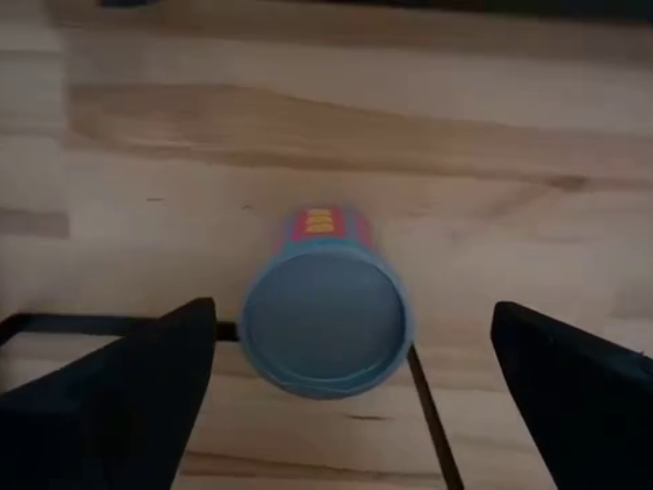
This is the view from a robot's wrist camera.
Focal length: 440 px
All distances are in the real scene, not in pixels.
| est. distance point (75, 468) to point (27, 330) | 20.8 cm |
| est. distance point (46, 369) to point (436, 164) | 22.4 cm |
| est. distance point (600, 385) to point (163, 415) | 7.5 cm |
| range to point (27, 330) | 22.2 cm |
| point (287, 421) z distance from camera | 24.1 cm |
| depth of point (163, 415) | 7.8 cm |
